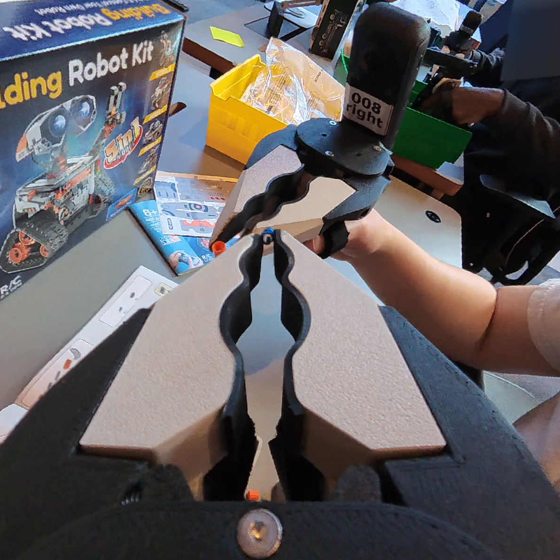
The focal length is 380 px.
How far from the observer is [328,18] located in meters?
1.02

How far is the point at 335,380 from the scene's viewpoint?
0.253ft

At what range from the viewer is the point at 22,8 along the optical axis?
0.26 meters

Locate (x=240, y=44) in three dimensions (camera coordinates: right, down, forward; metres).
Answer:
(-0.100, -0.597, 0.934)

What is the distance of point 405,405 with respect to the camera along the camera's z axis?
72 mm

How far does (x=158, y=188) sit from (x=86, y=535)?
52.0 cm

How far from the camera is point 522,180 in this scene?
3.354ft

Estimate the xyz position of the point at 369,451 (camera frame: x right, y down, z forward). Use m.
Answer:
(0.015, 0.029, 0.065)

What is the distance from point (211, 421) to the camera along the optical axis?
0.228 feet

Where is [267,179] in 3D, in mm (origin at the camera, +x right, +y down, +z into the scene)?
(-8, -65, 241)

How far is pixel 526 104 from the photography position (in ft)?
2.70

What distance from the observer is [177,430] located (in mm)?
67

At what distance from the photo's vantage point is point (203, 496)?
0.31m

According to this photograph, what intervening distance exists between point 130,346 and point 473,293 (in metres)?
0.41
